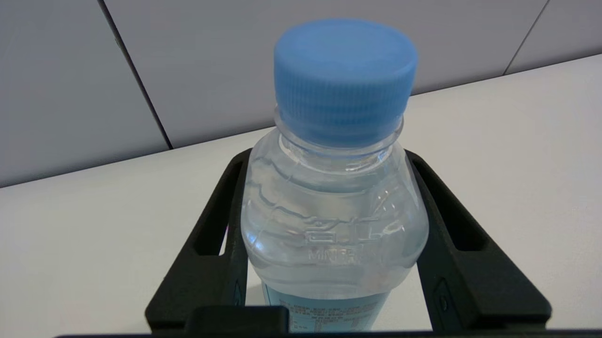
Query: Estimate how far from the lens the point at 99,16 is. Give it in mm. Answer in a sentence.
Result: That's 197 millimetres.
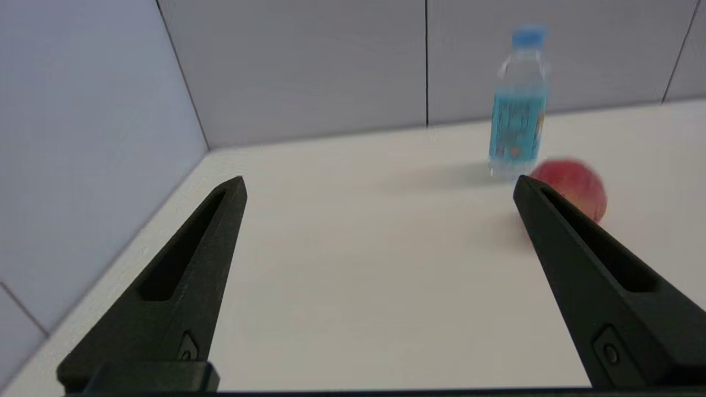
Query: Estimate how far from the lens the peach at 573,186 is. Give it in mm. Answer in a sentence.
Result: That's 312 millimetres.
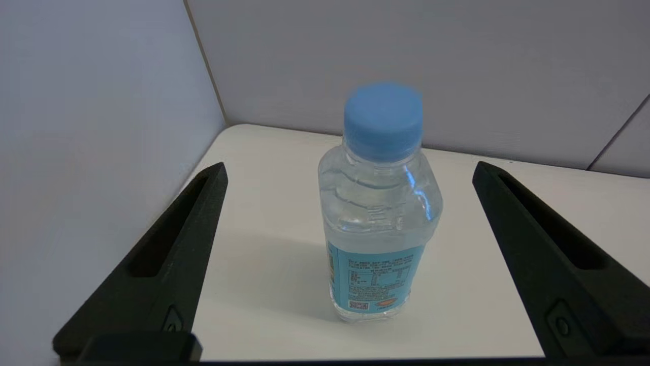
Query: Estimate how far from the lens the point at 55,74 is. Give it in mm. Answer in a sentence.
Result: That's 201 millimetres.
